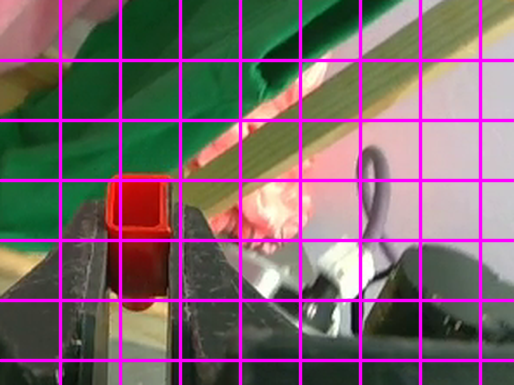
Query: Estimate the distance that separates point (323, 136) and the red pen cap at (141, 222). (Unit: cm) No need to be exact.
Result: The distance separating point (323, 136) and the red pen cap at (141, 222) is roughly 42 cm.
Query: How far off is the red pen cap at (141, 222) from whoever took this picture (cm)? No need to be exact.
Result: In this image, the depth of the red pen cap at (141, 222) is roughly 13 cm.
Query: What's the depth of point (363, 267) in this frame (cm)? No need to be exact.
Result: Looking through the camera, point (363, 267) is about 28 cm away.
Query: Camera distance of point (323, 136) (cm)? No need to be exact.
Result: The z-distance from the camera to point (323, 136) is 54 cm.
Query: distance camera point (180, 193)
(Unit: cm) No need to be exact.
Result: Point (180, 193) lies at roughly 63 cm from the camera.
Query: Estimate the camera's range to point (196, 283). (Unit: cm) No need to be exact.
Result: Point (196, 283) sits 10 cm from the camera.
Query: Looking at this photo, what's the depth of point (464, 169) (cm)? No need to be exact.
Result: The distance between the lens and point (464, 169) is 87 cm.
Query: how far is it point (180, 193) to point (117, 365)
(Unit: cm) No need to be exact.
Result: Point (180, 193) and point (117, 365) sit about 17 cm from each other.
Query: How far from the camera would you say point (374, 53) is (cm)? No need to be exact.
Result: Looking through the camera, point (374, 53) is about 54 cm away.
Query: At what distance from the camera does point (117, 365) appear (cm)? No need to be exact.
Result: Along the camera's viewing axis, point (117, 365) is 55 cm out.
